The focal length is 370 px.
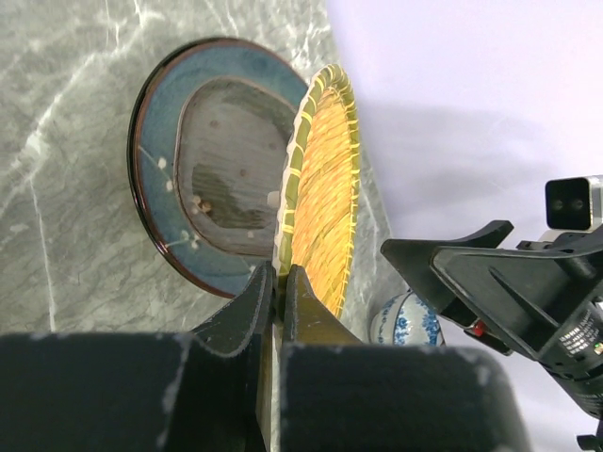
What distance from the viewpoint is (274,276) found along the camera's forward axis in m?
0.126

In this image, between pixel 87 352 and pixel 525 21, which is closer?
pixel 87 352

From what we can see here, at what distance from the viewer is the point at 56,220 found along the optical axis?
245 mm

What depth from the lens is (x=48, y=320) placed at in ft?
0.786

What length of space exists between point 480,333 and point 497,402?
270mm

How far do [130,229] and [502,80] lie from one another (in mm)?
422

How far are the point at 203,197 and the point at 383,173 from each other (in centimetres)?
34.2

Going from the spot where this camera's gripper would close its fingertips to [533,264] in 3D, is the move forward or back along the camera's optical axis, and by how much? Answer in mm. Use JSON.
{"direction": "forward", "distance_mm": 69}

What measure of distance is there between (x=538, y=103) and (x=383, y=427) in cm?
48.3

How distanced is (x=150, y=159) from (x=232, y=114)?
9.2 cm

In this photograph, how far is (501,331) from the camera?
214 mm

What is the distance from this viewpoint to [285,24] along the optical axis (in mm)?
410

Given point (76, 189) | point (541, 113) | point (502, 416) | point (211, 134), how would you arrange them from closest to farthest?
point (502, 416), point (76, 189), point (211, 134), point (541, 113)

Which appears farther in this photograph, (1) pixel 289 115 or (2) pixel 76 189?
(1) pixel 289 115

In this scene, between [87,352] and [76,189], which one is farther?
[76,189]

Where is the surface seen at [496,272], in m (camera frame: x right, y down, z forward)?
(0.115, 0.026, 0.215)

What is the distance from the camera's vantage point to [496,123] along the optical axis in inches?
17.38

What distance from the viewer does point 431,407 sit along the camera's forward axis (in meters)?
0.030

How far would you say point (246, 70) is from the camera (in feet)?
1.023

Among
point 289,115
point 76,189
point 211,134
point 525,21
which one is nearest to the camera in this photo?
point 76,189

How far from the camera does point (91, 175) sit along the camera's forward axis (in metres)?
0.262

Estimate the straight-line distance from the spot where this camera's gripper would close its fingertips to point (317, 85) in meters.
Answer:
0.081

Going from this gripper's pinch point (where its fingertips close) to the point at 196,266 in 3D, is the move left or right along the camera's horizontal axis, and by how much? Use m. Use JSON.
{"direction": "left", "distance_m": 0.069}

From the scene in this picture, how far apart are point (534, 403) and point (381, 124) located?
1.699 feet

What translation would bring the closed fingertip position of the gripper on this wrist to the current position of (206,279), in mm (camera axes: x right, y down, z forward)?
(-64, 20, 126)

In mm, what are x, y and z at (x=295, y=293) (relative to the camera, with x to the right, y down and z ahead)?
(-1, 19, 107)

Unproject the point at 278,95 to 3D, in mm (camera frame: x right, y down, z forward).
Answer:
(-20, -120, 333)
